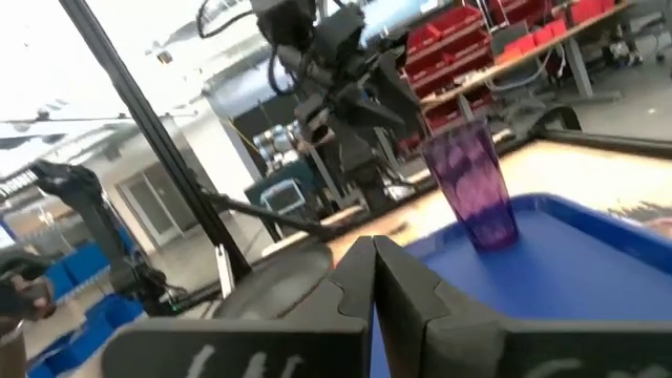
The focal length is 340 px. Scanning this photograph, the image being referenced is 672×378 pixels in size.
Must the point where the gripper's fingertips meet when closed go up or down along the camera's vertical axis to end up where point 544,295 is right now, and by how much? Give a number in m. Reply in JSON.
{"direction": "down", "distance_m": 0.084}

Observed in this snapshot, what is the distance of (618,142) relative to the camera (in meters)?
0.496

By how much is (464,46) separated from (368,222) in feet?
11.824

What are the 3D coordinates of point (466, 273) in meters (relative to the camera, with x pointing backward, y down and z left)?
(-0.417, 0.102, -0.160)

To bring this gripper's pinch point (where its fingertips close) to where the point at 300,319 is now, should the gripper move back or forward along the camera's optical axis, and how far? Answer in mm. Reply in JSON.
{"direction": "back", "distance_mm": 54}

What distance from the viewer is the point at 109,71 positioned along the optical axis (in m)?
0.680

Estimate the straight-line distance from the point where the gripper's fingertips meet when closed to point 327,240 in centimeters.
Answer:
64.9

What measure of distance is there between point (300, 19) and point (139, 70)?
4.228m

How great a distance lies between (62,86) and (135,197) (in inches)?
60.55

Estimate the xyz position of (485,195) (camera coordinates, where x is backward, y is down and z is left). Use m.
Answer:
(-0.403, 0.006, -0.177)

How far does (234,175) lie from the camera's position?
14.266 feet

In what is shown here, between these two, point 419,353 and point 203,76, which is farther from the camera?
point 203,76

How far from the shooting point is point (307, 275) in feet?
2.060

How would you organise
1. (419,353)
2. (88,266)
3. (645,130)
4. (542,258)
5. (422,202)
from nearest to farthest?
1. (419,353)
2. (542,258)
3. (422,202)
4. (645,130)
5. (88,266)

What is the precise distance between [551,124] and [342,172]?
1.441ft

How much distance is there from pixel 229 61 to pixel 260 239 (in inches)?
88.47

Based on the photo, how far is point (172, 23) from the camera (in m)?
3.509

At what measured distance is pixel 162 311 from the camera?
806 millimetres

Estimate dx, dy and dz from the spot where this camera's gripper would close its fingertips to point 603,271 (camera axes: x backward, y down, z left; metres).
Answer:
(-0.212, 0.059, -0.244)

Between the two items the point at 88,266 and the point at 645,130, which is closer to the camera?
the point at 645,130

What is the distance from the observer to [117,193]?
4.369 meters

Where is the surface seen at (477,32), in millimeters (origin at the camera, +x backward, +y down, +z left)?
(-3621, -1706, -1504)

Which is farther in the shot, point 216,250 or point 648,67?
point 648,67

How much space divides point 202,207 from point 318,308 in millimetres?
734

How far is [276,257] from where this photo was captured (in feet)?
2.598

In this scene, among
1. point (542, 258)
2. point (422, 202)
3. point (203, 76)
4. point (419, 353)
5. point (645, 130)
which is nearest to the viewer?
point (419, 353)

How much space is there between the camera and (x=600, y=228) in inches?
14.09
